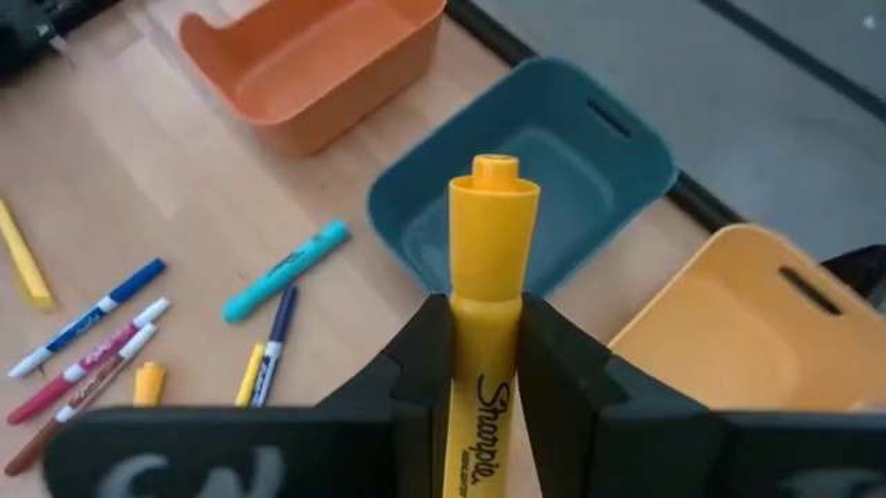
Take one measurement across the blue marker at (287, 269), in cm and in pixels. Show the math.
Actual size ≈ 12.0 cm
Edges: (225, 318), (345, 224)
Size in the image = √((345 − 225)² + (318 − 224)²) = 152 px
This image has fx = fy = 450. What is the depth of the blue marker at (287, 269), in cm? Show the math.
Distance = focal length × actual size / size in the image = 450 × 12.0 / 152 = 35.5 cm
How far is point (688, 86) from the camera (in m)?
1.451
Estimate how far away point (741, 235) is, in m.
0.313
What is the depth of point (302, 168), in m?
0.411
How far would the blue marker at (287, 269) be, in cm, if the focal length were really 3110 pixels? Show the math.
Distance = focal length × actual size / size in the image = 3110 × 12.0 / 152 = 245.5 cm
